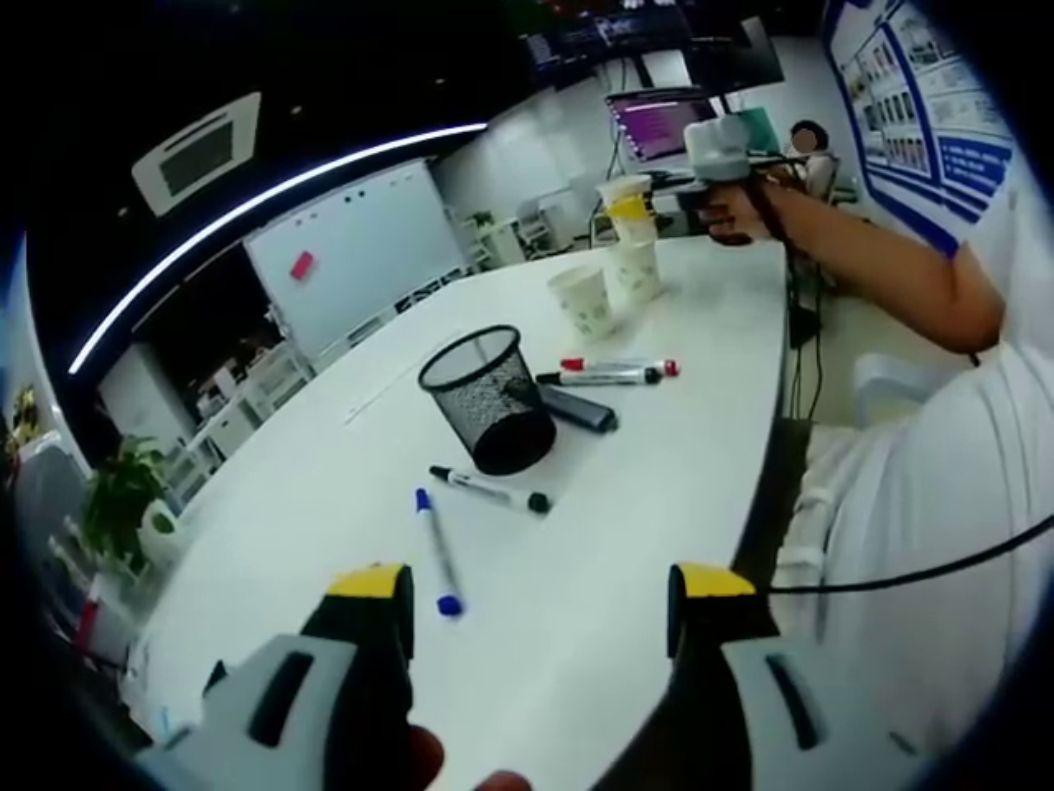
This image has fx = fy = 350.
Is it false that the whiteboard at pixel 379,238 is smaller than the paper cup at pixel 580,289 in real life?
(1) yes
(2) no
(1) yes
If a gripper carried one of them right in front of its camera, which would leave less of the scene visible, the paper cup or the whiteboard at pixel 379,238?
(1) the whiteboard
(2) the paper cup
(1) the whiteboard
